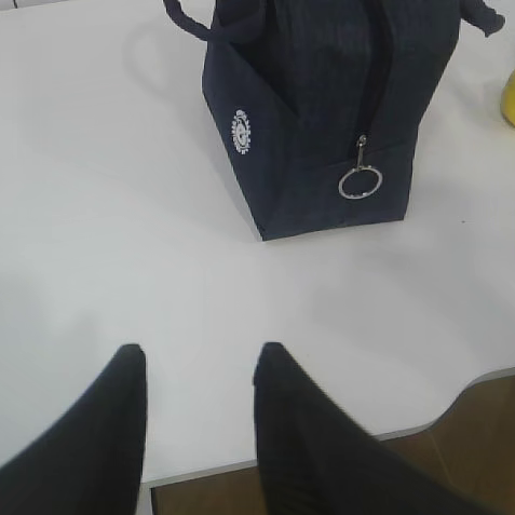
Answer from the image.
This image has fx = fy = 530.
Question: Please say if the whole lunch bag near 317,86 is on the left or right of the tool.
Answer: right

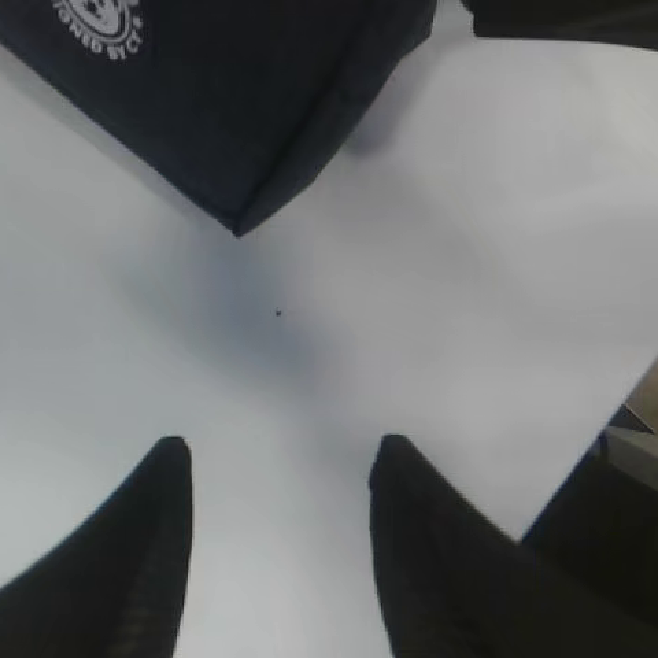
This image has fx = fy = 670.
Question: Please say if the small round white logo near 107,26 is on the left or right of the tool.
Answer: left

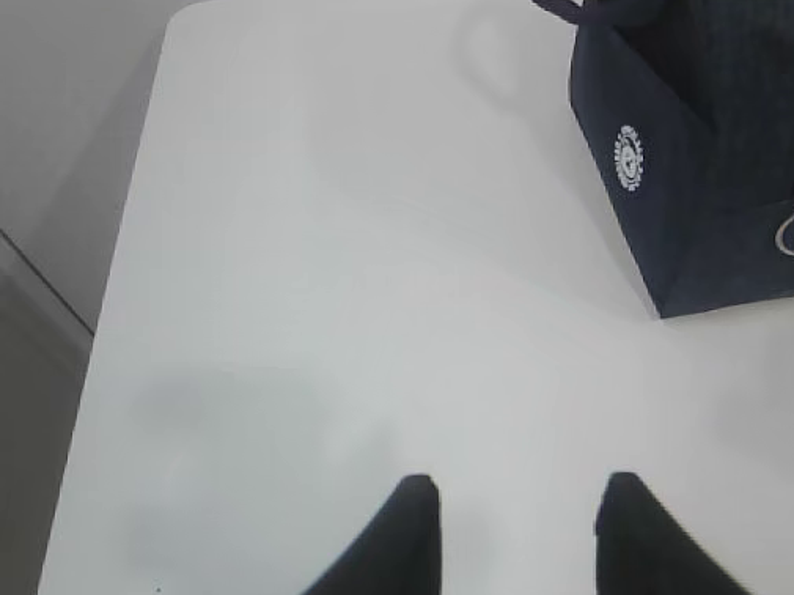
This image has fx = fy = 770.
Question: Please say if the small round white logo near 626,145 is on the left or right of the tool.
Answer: right

